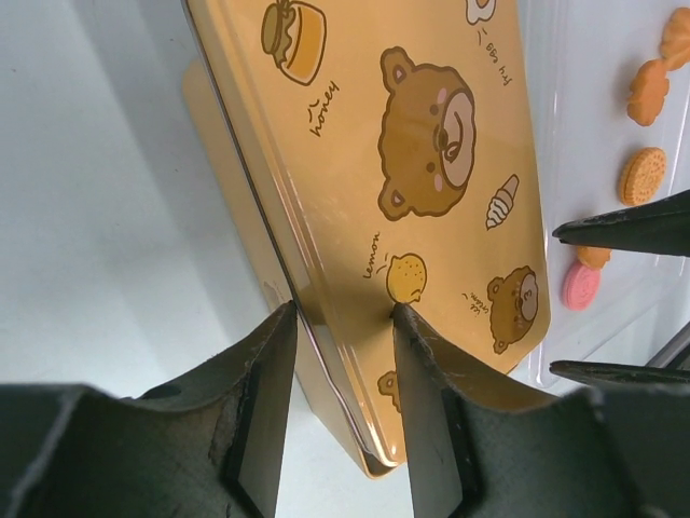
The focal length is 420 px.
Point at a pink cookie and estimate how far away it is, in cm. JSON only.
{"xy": [580, 286], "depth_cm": 35.1}
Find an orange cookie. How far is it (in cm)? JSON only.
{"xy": [650, 83], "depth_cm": 29.8}
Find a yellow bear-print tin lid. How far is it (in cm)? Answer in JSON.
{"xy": [384, 121], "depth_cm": 13.9}
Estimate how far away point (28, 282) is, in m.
0.14
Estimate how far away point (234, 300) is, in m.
0.19
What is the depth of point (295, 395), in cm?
22.7
